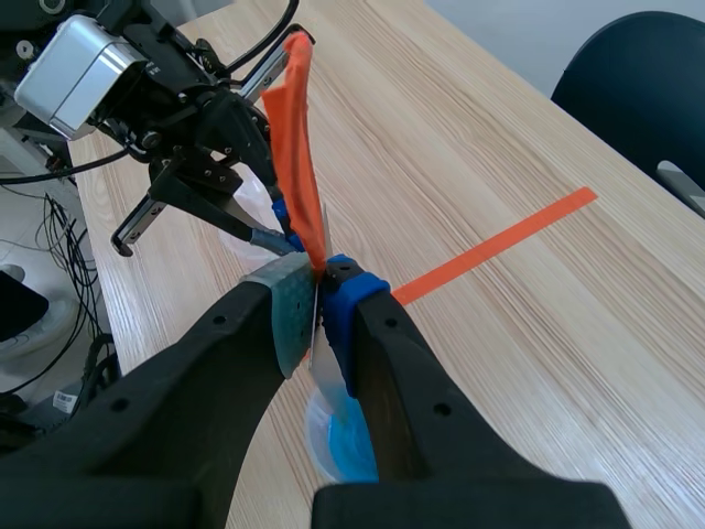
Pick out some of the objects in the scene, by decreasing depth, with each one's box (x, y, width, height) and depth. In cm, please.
1. white shoe: [0, 264, 25, 19], 124.6 cm
2. white shoe: [0, 299, 78, 62], 116.0 cm
3. clear plastic cup: [220, 164, 61, 109], 53.6 cm
4. black chair: [552, 12, 153, 204], 51.5 cm
5. orange tape strip: [393, 187, 204, 118], 44.8 cm

